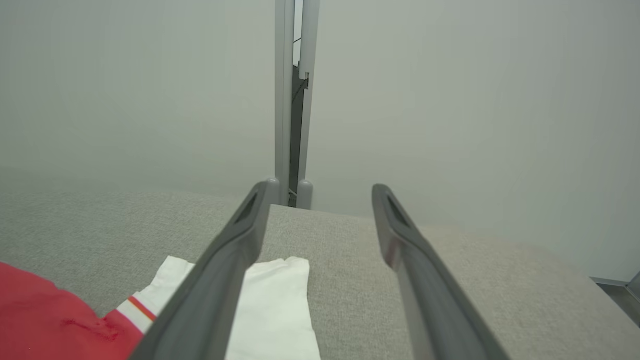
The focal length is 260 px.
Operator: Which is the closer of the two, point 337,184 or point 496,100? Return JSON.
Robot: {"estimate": "point 496,100"}
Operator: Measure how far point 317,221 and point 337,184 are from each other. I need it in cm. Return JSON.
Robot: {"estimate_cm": 32.0}
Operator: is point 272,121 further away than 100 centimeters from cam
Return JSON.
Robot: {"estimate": false}
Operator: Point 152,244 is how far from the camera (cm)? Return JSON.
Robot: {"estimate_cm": 26.7}
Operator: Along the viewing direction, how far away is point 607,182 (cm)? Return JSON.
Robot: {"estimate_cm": 54.3}
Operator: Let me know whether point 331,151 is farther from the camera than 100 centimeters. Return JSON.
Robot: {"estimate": false}
